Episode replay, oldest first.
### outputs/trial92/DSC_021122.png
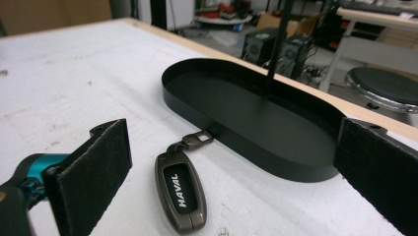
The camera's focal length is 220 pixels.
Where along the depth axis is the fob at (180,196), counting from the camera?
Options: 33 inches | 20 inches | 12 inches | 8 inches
8 inches
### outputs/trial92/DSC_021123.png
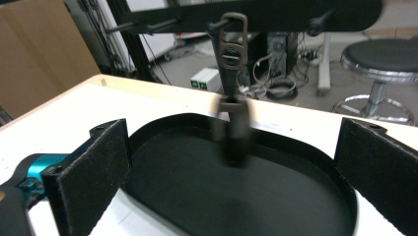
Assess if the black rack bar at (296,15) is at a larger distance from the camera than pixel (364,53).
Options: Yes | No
No
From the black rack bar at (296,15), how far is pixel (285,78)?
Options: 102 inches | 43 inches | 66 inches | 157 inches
66 inches
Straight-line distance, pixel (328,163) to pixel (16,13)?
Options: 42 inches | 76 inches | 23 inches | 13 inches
76 inches
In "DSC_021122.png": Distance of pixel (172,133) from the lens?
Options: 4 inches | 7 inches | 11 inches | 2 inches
11 inches
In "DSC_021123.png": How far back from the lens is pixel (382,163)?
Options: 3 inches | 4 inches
3 inches
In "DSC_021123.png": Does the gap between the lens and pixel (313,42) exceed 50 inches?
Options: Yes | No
Yes
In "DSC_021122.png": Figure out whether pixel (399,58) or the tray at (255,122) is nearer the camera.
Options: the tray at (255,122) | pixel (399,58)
the tray at (255,122)
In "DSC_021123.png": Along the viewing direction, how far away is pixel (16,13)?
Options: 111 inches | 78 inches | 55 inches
55 inches
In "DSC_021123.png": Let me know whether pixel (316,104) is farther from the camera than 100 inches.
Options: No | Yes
No
